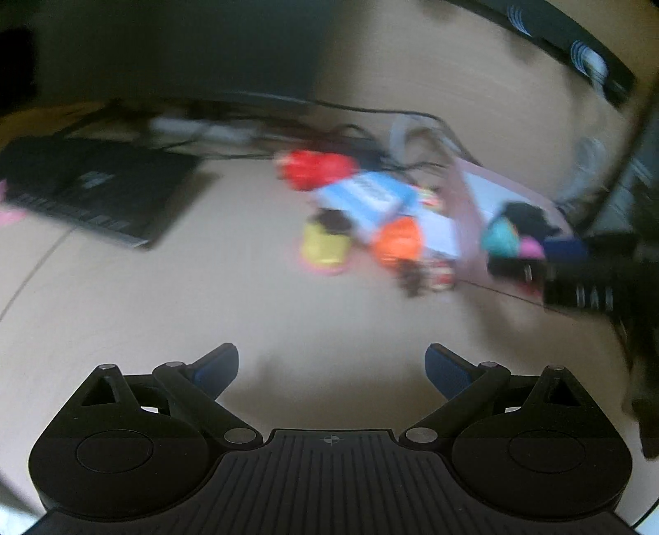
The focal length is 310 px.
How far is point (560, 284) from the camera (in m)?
0.11
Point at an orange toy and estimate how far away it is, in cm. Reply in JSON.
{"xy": [399, 240], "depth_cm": 29.0}
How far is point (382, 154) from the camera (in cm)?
40.3
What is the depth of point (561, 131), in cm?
38.1
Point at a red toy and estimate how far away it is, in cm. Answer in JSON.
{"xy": [305, 170], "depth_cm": 33.3}
